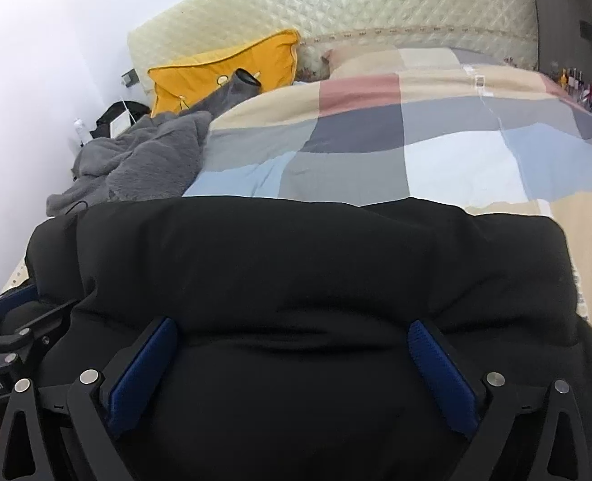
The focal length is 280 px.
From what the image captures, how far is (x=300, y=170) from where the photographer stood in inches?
16.46

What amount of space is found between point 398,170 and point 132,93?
4.912ft

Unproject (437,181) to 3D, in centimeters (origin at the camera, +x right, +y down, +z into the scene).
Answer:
(19.2, -8.0, 33.6)

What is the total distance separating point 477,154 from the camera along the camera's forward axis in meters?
0.34

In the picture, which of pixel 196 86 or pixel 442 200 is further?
pixel 196 86

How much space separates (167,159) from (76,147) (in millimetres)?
1202

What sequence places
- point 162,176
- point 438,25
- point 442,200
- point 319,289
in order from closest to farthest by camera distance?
point 319,289 < point 442,200 < point 162,176 < point 438,25

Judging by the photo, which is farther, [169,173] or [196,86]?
[196,86]

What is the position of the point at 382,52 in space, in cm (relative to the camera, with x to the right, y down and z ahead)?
(26.0, -55.2, 65.3)

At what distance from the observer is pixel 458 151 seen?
35.4 cm

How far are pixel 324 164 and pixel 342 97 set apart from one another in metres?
0.23

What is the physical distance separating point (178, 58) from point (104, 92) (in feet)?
2.31

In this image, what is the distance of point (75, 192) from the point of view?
57.2 centimetres

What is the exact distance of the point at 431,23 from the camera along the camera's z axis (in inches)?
25.65

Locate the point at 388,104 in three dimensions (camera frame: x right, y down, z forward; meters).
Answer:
(0.193, -0.282, 0.504)

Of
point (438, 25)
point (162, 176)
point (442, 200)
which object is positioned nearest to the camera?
point (442, 200)

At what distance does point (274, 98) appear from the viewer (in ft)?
1.92

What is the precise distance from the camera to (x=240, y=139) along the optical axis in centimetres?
56.5

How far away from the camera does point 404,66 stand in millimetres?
584

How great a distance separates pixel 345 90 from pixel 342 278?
1.829 ft

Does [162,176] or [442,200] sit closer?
[442,200]

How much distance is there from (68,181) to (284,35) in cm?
128.3

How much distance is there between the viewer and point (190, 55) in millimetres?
900
